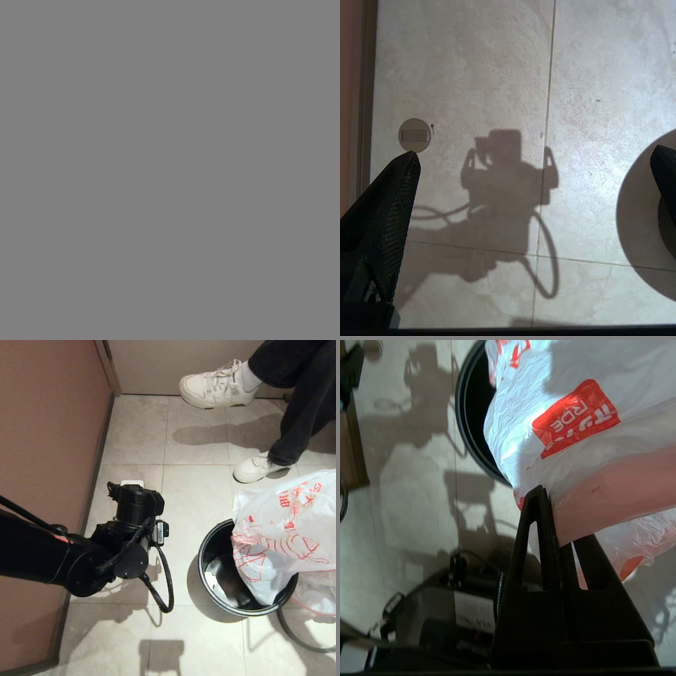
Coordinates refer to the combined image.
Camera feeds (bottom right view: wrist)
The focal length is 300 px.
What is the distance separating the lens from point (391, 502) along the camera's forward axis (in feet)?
3.09

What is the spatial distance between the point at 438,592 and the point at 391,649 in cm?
14.0

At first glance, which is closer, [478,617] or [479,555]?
[478,617]

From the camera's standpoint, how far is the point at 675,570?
0.70m

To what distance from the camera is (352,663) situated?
0.53m

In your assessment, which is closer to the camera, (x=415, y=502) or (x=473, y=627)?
(x=473, y=627)

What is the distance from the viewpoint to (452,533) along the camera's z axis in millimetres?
893

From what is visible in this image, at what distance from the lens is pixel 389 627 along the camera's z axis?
648mm

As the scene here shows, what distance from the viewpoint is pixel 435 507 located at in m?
0.89

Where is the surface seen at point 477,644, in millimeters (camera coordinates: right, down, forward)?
(-64, 295, 658)

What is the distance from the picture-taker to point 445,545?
0.91 metres

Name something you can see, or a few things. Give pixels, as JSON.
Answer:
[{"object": "new bag", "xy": [646, 433]}]

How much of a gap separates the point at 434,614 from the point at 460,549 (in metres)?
0.25

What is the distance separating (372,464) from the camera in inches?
36.03

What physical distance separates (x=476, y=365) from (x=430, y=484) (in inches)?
18.88

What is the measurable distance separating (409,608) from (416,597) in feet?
0.14

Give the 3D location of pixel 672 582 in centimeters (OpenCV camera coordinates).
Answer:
(40.3, 18.3, 71.6)

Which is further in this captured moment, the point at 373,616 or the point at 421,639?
the point at 373,616
